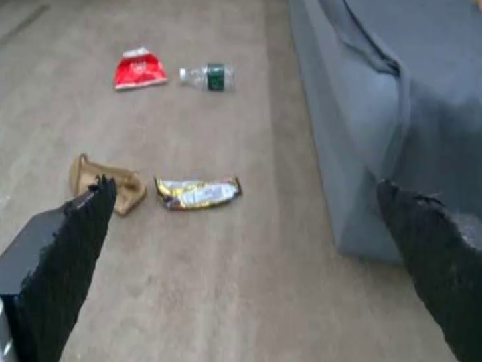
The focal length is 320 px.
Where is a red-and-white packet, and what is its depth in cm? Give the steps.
Pixel: (139, 70)
Edges: (115, 72), (162, 63)
Apparent size = √((162 - 115)² + (72 - 63)²) = 48 px
Real size ≈ 15.1 cm
Depth = focal length × real size / apparent size = 320 × 15.1 / 48 = 100.7 cm
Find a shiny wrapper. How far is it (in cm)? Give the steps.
Pixel: (197, 192)
Edges: (159, 194), (240, 193)
Apparent size = √((240 - 159)² + (194 - 193)²) = 81 px
Real size ≈ 19.1 cm
Depth = focal length × real size / apparent size = 320 × 19.1 / 81 = 75.5 cm
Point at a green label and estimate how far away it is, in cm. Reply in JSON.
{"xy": [216, 77], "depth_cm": 104.4}
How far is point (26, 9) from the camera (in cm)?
134.8
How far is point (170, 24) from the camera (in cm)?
139.3
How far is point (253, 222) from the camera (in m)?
0.73
